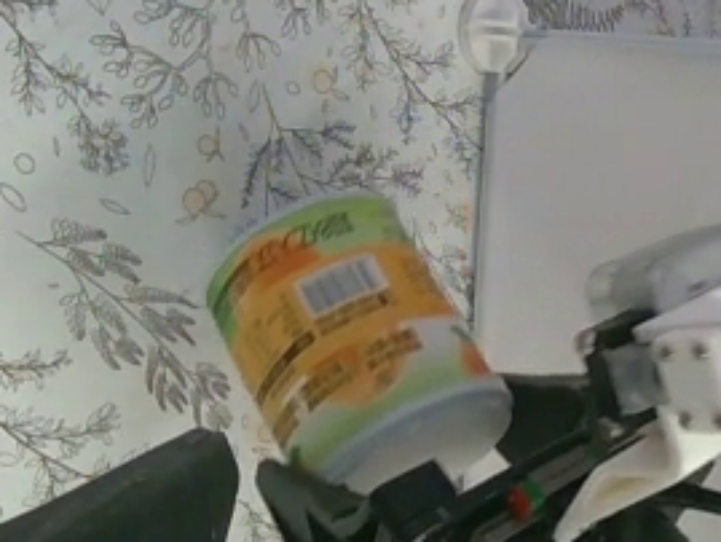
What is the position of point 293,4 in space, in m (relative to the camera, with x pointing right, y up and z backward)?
(-0.023, 0.098, -0.402)

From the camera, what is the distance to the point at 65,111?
14.16 inches

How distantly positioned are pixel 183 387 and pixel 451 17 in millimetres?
189

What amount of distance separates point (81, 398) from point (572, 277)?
196 mm

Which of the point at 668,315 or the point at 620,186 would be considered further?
the point at 620,186

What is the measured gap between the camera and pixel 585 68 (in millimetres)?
418

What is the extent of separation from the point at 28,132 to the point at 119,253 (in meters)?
0.050

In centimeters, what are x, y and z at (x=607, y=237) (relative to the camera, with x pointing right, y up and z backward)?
(10.0, 1.4, -41.6)

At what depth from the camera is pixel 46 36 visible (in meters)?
0.352

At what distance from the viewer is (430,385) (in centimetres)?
31.7

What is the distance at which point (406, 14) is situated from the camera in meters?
0.435

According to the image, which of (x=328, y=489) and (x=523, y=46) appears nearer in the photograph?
(x=328, y=489)

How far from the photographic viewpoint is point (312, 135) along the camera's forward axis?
41.9 cm

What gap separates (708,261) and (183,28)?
0.225 m

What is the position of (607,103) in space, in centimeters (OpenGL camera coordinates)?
(9.8, 6.7, -41.0)

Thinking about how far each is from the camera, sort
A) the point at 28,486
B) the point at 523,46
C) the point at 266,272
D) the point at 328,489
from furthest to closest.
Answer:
the point at 523,46 > the point at 28,486 > the point at 266,272 > the point at 328,489

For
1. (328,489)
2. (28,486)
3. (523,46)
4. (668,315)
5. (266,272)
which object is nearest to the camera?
(668,315)

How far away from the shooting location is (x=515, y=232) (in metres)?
0.458

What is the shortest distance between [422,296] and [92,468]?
13.9 centimetres

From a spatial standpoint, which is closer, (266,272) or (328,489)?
(328,489)

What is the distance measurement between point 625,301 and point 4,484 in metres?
0.241

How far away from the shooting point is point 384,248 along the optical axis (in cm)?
34.7

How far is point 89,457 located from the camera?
38.8 centimetres
